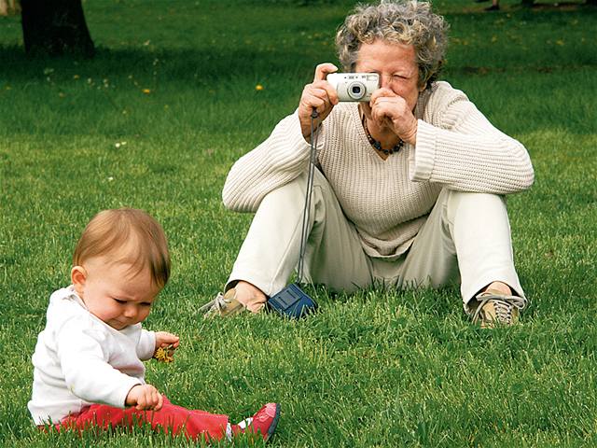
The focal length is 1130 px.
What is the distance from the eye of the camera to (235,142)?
8828mm

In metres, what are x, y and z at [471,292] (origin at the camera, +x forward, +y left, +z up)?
(4.01, -0.61, -0.24)

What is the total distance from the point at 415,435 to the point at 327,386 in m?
0.51

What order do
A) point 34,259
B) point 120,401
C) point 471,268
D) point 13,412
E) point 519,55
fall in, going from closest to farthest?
point 120,401 → point 13,412 → point 471,268 → point 34,259 → point 519,55

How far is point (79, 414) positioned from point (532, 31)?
16.3m

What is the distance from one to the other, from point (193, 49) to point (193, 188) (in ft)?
28.1

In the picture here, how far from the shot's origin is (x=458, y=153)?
13.3 ft

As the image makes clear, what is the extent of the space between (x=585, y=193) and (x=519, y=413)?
3.88 meters

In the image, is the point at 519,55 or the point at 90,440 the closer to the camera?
the point at 90,440

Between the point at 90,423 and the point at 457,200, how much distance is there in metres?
1.76

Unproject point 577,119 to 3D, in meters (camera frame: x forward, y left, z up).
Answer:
(9.51, -2.34, 0.88)

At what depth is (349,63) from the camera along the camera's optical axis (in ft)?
13.8

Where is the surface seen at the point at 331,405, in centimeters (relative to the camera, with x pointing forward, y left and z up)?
(325, -9, -52)

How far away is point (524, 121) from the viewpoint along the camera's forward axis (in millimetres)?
9484

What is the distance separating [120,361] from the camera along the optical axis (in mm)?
2924

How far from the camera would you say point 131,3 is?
91.9 ft

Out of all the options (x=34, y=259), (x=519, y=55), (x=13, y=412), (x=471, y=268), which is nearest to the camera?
(x=13, y=412)

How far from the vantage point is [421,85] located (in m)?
4.21

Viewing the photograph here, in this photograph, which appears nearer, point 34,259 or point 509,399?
point 509,399

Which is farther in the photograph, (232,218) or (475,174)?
(232,218)

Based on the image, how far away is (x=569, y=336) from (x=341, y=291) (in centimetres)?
102

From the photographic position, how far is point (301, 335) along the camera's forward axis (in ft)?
12.9

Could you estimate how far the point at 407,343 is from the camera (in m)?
3.83
